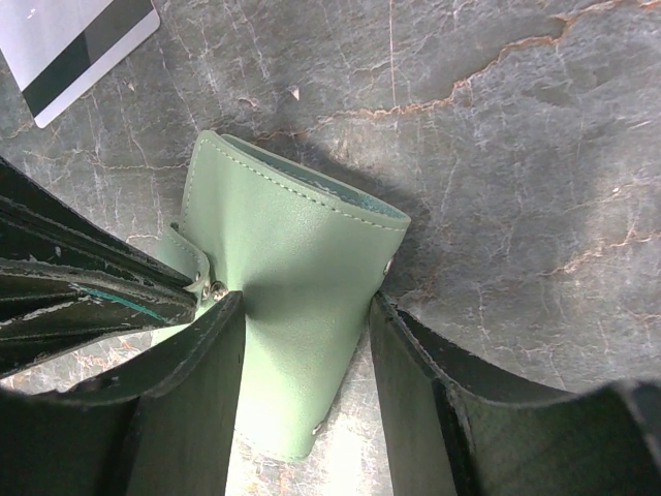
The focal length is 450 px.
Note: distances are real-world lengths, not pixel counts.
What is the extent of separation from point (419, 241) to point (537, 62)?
0.058 m

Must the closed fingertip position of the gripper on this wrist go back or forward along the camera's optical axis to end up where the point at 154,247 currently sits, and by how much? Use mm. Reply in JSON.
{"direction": "forward", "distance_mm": 38}

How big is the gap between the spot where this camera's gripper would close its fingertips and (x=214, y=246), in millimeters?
37

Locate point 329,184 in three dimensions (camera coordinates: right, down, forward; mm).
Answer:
(0, -20, 145)

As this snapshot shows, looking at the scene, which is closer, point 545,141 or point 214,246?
point 545,141

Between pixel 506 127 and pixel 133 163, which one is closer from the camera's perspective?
pixel 506 127

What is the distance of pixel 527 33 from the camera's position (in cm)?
11.7

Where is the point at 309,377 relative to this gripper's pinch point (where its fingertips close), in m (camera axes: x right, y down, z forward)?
(0.000, 0.027, 0.004)

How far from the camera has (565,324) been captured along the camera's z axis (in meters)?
0.132

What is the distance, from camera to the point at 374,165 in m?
0.142

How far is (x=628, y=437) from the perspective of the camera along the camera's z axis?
0.111 ft

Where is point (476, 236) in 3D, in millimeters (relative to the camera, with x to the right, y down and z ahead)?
(44, -4, 136)

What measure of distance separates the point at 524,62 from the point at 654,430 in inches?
4.32

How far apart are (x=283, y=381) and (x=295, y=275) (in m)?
0.042

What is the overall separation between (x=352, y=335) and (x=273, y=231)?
0.044m

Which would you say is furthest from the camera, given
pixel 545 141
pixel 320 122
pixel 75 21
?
pixel 75 21

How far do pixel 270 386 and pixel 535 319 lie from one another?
0.090 metres

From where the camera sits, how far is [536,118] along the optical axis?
121 mm

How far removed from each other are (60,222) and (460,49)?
0.389ft

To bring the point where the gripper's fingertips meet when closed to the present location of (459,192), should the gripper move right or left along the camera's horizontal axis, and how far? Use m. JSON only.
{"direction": "right", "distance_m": 0.046}

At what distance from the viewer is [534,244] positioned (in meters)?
0.130

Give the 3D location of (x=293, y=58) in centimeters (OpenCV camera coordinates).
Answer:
(-1.2, -6.1, 14.3)

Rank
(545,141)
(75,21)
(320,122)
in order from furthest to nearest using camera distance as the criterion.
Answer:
(75,21) > (320,122) > (545,141)

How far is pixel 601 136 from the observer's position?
0.384ft

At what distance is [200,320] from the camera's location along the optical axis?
0.112 m

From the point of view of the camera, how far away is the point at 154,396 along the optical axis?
6.4cm

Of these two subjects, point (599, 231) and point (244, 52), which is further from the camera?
point (244, 52)
